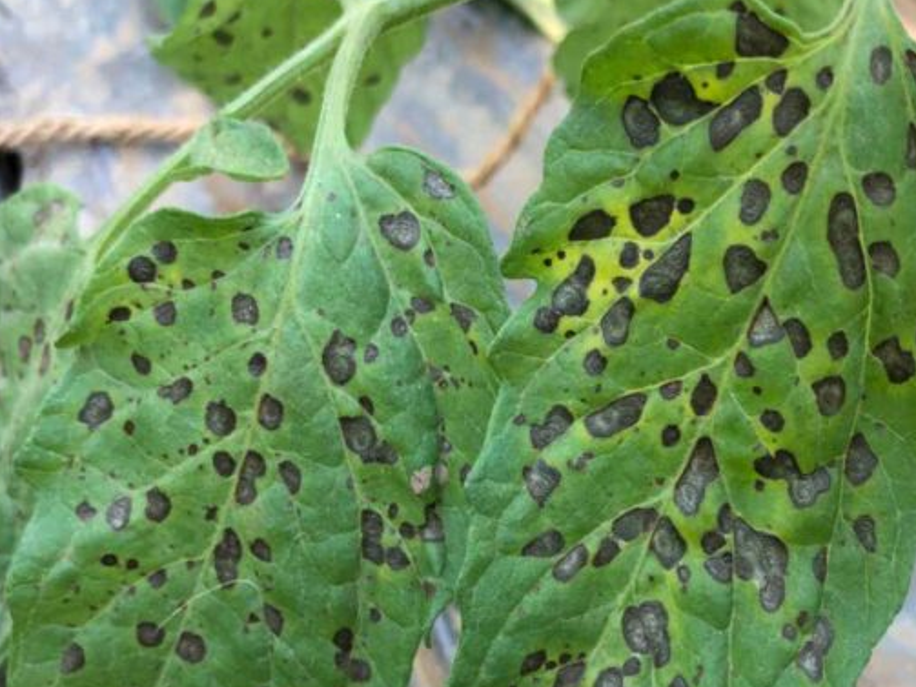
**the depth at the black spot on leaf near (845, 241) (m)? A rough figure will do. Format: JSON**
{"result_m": 0.24}

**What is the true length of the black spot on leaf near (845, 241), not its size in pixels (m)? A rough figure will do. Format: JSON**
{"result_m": 0.01}

